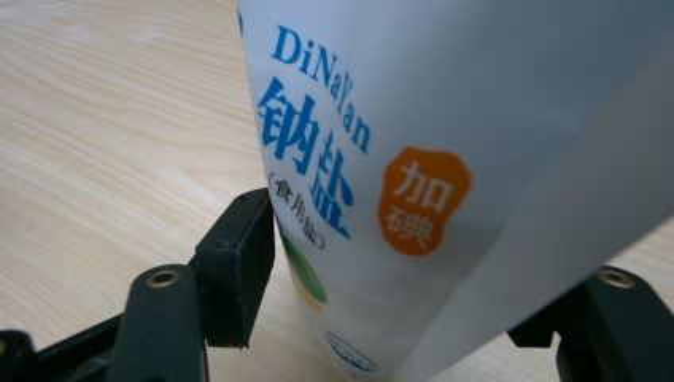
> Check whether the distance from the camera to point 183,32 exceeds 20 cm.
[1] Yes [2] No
1
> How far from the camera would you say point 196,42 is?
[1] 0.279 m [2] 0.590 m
1
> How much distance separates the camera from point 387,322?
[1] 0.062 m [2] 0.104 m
1
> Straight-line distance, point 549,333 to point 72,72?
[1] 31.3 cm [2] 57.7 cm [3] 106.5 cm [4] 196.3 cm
1
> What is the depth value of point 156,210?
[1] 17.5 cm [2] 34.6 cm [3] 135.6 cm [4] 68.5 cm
1
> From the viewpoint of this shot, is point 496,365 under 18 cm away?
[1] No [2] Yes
2
